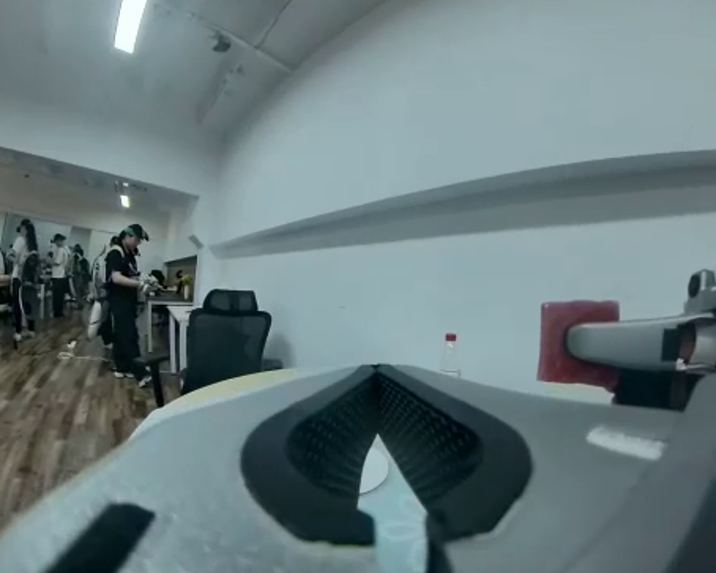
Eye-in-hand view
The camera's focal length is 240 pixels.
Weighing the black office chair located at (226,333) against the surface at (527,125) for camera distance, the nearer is the surface at (527,125).
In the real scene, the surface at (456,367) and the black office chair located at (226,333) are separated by 1.325 metres, point to point.
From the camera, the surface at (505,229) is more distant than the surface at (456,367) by 0.128 metres.
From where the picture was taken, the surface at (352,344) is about 1.267 metres away.
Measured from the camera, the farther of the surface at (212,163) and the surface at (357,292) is the surface at (212,163).
